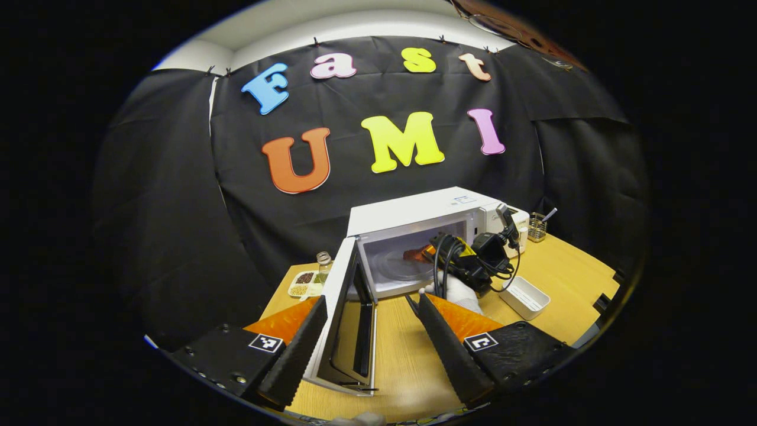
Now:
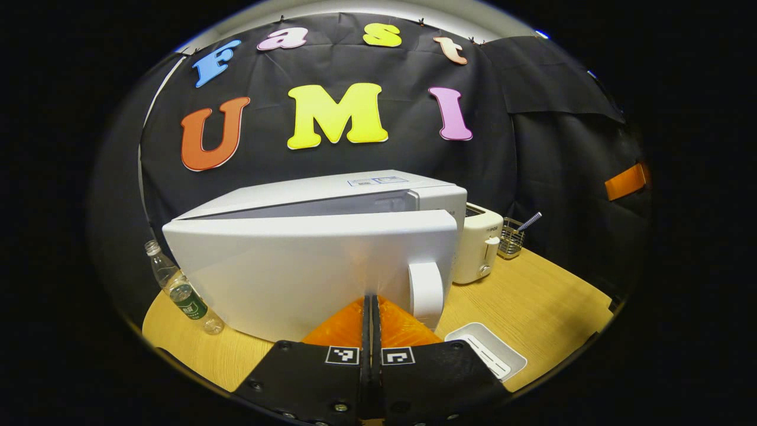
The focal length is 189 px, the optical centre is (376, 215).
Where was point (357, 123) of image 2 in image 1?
[421, 148]
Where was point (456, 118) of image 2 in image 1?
[491, 135]
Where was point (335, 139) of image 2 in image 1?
[407, 163]
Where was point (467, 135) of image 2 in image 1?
[501, 148]
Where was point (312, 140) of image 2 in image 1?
[390, 165]
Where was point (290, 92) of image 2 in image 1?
[362, 123]
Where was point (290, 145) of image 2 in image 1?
[374, 170]
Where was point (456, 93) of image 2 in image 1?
[489, 112]
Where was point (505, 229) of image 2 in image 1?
[533, 221]
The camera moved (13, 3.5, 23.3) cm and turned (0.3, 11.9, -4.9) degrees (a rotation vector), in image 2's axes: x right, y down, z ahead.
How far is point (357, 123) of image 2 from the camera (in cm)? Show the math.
In image 1: (421, 148)
Lens distortion: too large to triangulate
Estimated depth ~ 58.5 cm
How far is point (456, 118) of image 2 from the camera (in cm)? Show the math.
In image 1: (491, 135)
Lens distortion: too large to triangulate
Estimated depth ~ 63.1 cm
